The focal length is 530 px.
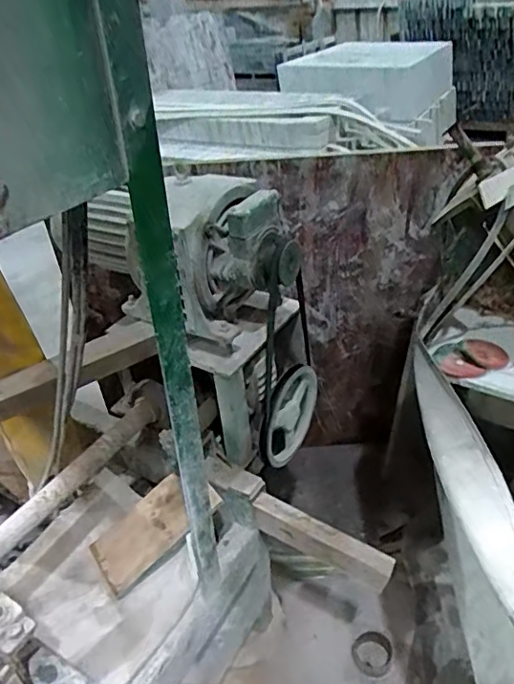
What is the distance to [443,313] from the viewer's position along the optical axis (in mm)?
924

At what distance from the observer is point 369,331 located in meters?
1.410

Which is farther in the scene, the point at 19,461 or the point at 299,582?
the point at 299,582

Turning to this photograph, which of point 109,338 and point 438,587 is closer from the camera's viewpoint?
point 109,338

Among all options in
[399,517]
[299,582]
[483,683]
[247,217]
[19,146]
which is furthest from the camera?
[399,517]

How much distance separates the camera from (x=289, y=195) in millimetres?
1136

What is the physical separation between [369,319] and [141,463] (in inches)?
26.61

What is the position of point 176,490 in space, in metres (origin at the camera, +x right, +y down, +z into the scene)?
(-0.155, 0.284, 1.020)

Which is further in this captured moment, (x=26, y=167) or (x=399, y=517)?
(x=399, y=517)

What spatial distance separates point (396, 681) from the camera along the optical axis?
1.166 metres

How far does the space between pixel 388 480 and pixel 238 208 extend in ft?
3.514

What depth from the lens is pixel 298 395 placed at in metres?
1.076

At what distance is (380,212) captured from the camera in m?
1.200

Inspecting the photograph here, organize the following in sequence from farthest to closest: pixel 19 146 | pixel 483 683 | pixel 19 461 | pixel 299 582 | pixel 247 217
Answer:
pixel 299 582 → pixel 19 461 → pixel 483 683 → pixel 247 217 → pixel 19 146

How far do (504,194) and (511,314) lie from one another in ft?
1.211

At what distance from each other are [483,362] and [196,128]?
123.6 centimetres

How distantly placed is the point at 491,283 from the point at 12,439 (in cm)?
95.8

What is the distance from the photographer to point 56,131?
1.816 feet

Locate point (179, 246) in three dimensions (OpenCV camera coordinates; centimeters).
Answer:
(-12.0, -14.6, 82.2)

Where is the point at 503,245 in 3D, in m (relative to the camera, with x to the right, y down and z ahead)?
(0.388, -0.152, 0.841)

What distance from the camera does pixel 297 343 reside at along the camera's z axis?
1172mm

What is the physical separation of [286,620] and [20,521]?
77.3cm

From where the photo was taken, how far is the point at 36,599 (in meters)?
0.926
